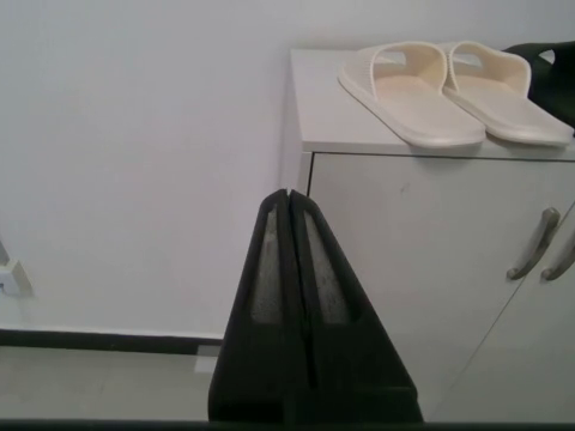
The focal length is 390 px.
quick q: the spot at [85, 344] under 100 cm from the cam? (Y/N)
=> Y.
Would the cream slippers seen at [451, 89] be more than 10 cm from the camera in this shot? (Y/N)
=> Y.
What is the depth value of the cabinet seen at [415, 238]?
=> The camera is 27.9 cm from the cabinet seen at [415, 238].
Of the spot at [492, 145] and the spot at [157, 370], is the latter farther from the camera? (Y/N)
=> Y.
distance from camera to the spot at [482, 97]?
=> That's 26.9 cm.
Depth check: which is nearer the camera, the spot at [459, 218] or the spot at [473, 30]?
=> The closer one is the spot at [459, 218].
